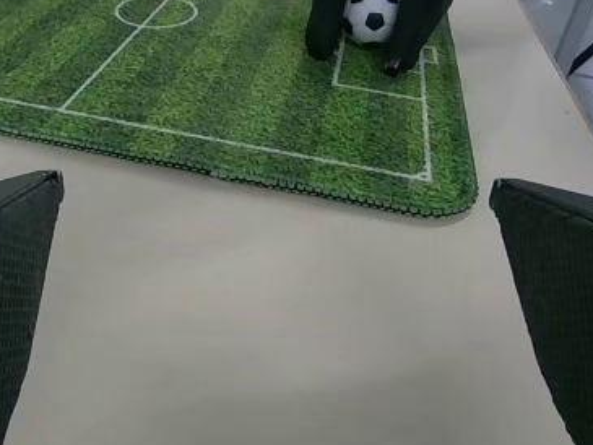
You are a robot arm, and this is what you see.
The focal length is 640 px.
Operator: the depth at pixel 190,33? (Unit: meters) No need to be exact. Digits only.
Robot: 0.23
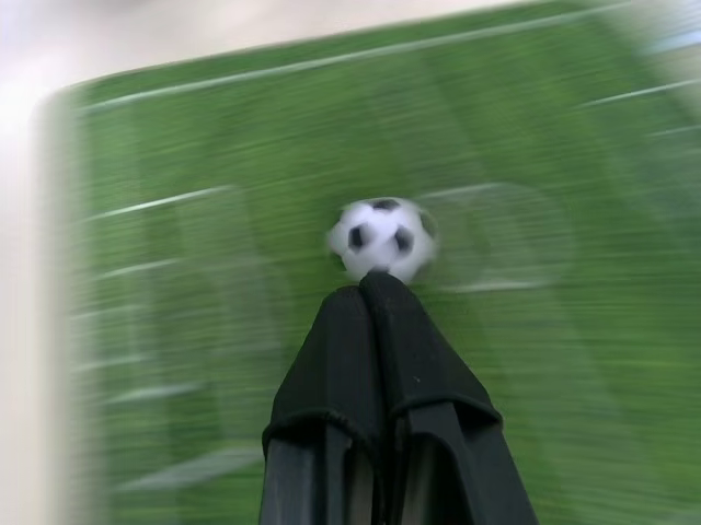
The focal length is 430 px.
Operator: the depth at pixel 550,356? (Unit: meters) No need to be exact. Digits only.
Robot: 0.12
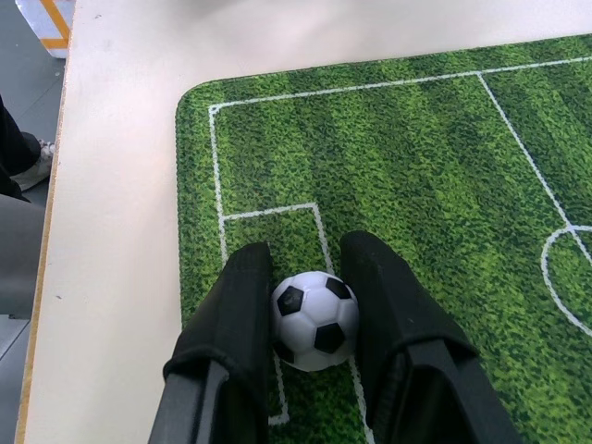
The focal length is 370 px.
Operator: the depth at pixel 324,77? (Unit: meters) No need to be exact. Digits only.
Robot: 0.14
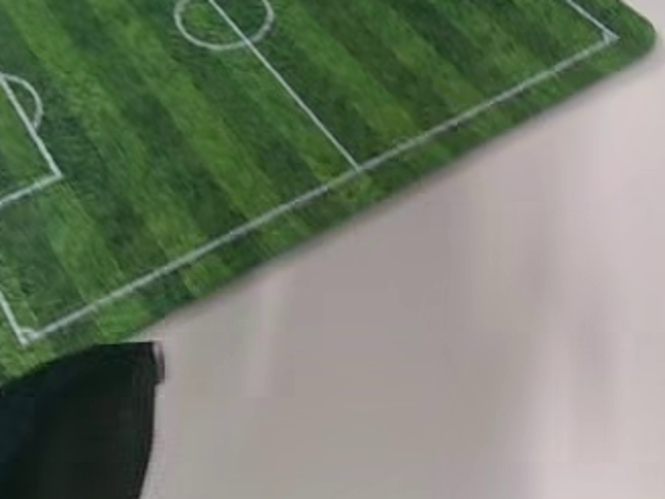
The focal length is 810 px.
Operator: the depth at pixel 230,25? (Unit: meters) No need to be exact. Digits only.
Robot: 0.31
